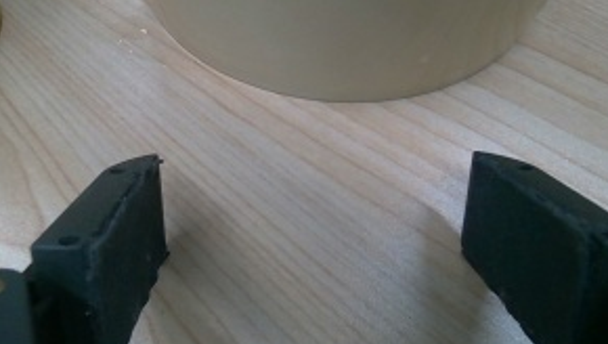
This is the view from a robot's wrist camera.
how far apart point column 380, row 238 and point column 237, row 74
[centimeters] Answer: 5.7cm.
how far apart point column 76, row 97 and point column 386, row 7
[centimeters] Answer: 8.6cm.
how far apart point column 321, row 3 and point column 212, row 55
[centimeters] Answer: 4.1cm.
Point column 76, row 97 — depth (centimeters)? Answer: 12.1cm.
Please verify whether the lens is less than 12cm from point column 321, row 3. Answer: Yes.
